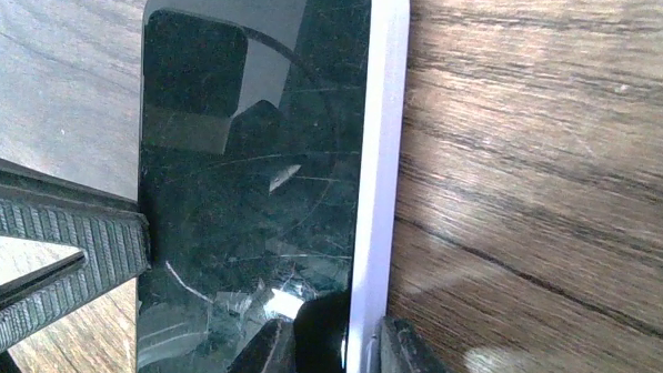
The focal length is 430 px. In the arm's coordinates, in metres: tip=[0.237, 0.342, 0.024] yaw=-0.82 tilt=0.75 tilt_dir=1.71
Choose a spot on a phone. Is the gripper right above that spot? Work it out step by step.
Phone: pixel (273, 48)
Where the gripper would land: (337, 346)
Offset right in the picture ≈ -0.011 m
Offset up in the picture ≈ 0.065 m
Picture right, in the arm's axes = (cos(yaw), sin(yaw)) = (cos(-0.82), sin(-0.82)) = (0.682, -0.731)
Picture up, in the arm's axes = (-sin(yaw), cos(yaw)) = (0.731, 0.682)
Move = offset right · picture right + offset up · picture up = -0.011 · (0.682, -0.731) + 0.065 · (0.731, 0.682) = (0.040, 0.052) m
Goal = tip + move = (0.237, 0.342) + (0.040, 0.052) = (0.277, 0.394) m
Distance to move = √(0.040² + 0.052²) = 0.066 m
Lined up (within 0.02 m)? 0.066 ≥ 0.02, so no
